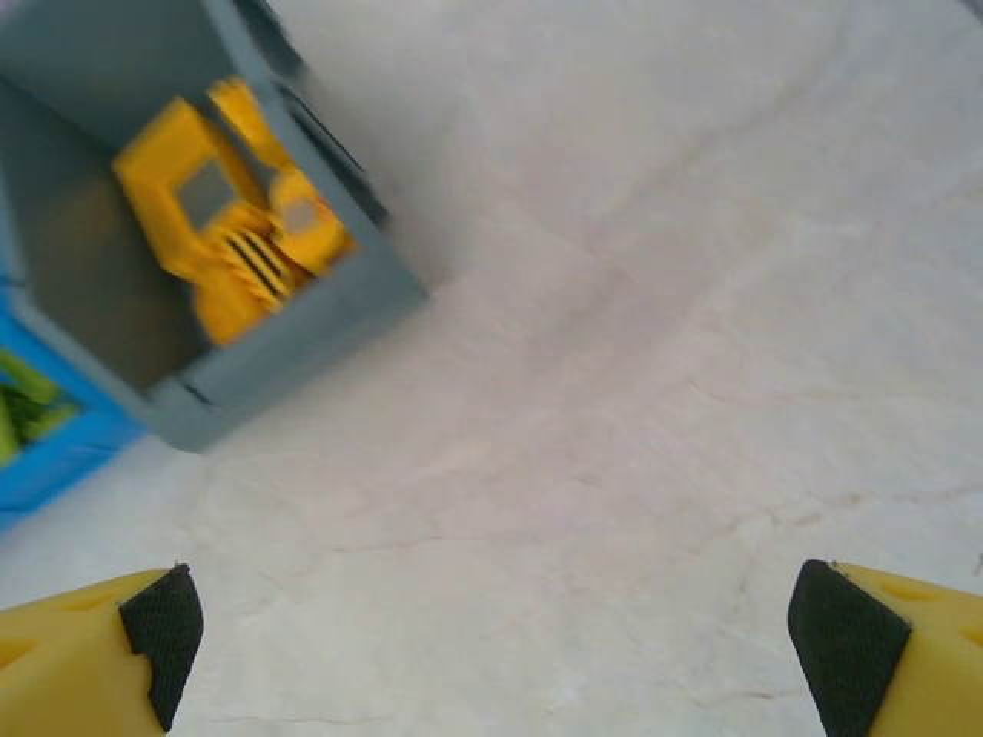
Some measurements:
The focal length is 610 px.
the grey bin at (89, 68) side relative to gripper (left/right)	left
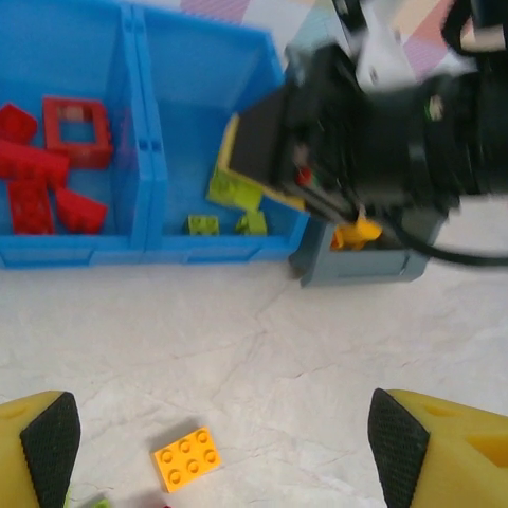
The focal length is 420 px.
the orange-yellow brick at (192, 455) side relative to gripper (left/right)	left
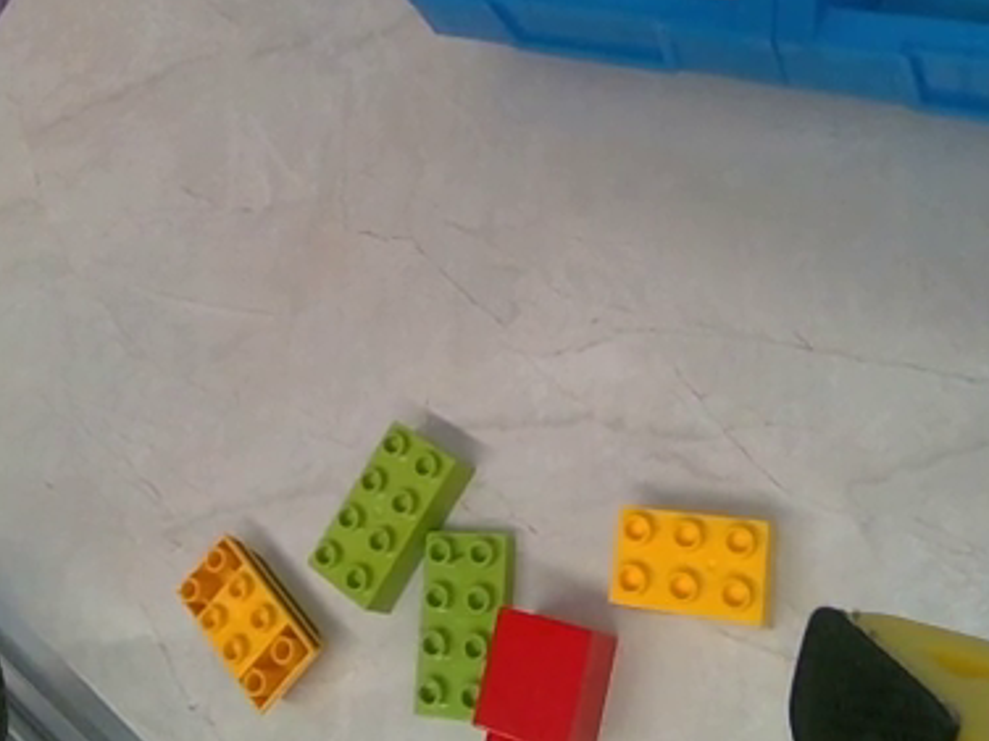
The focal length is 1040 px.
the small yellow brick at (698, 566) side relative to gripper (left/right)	right
